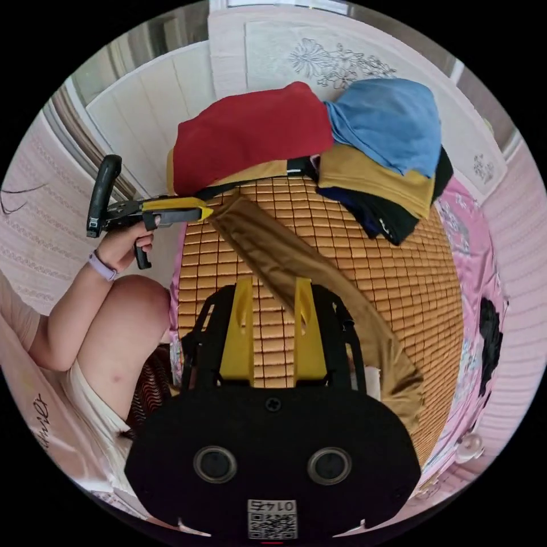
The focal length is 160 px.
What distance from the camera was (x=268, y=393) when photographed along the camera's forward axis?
0.154ft

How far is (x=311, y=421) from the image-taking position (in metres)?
0.04

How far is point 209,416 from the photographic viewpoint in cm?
3.9

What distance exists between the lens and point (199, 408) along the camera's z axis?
0.04 metres

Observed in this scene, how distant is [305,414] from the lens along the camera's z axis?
0.133 feet

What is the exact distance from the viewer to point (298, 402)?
0.04 meters
